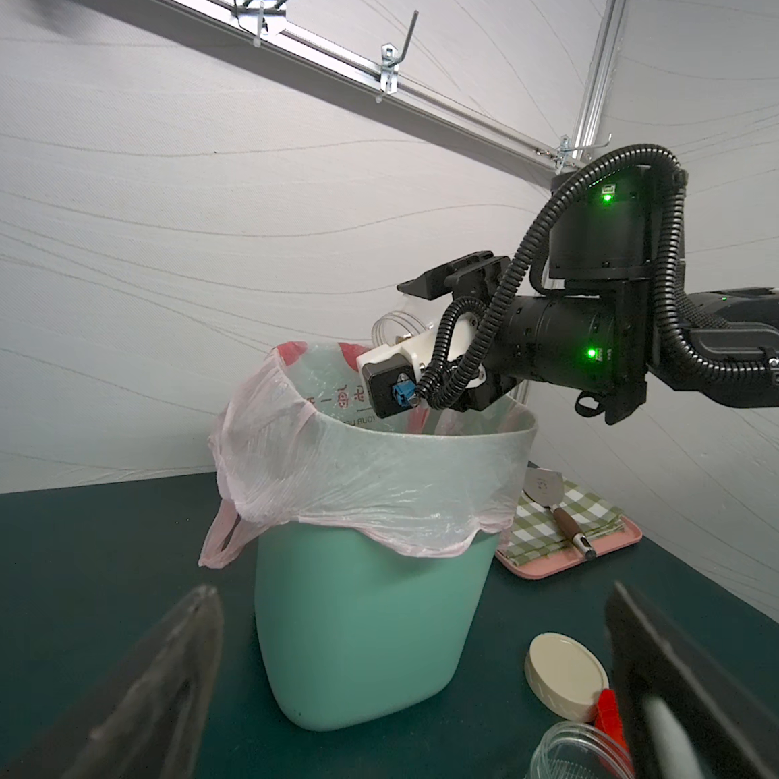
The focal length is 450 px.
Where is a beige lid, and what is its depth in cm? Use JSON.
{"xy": [565, 670], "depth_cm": 45.5}
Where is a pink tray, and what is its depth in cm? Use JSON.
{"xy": [561, 561], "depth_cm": 63.9}
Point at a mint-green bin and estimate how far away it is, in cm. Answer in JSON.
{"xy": [363, 614], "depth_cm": 33.2}
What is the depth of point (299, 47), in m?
0.539
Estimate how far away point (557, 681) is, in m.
0.439
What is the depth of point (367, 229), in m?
0.710
